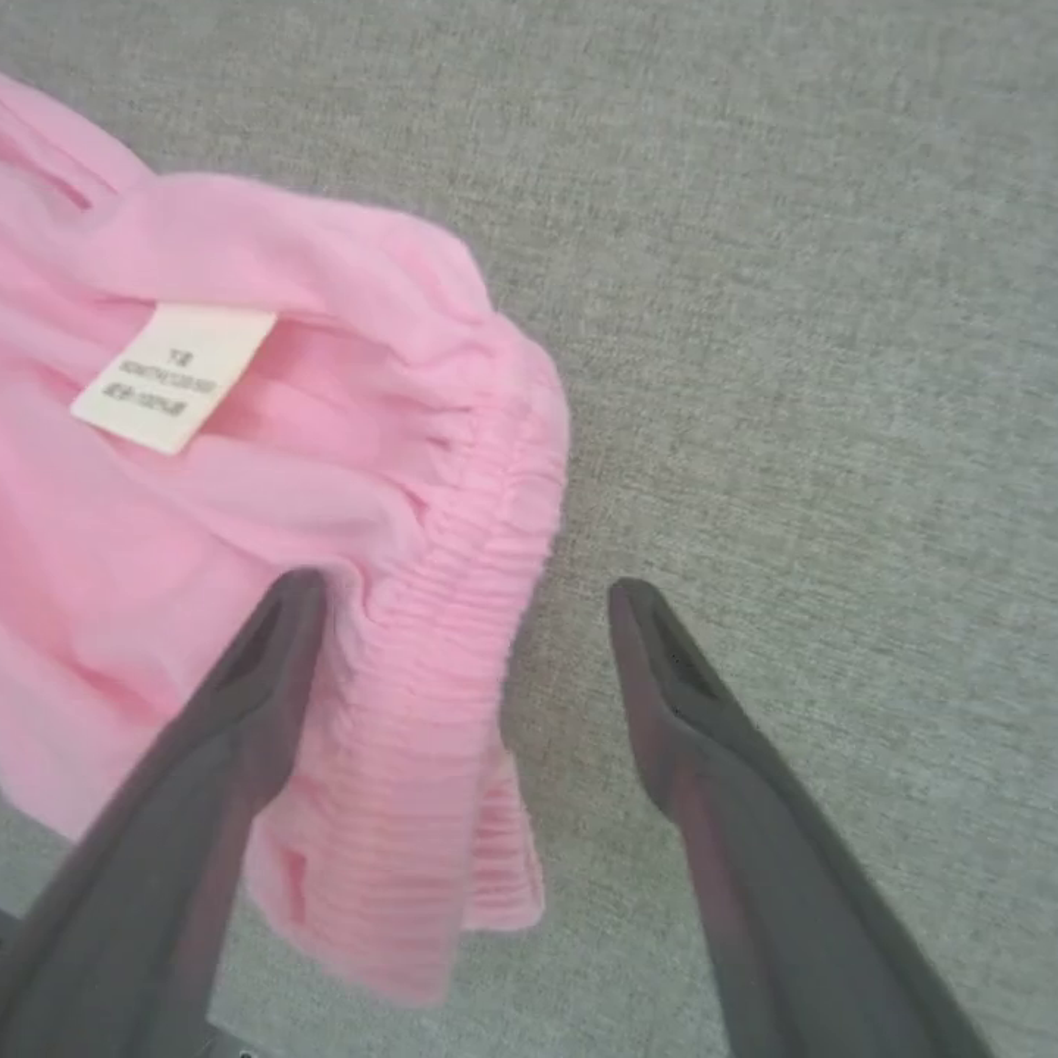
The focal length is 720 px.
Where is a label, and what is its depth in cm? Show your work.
Position in the image: (172, 376)
Edge pixels: (118, 435), (227, 307)
Size in pixels = sqrt((227 - 118)**2 + (435 - 307)**2) = 168 px
Actual size ~ 3.1 cm
Depth = focal length * actual size / size in pixels = 720 * 3.1 / 168 = 13.3 cm
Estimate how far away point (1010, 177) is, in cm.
11.7
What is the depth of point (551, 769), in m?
0.14
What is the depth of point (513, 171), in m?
0.14
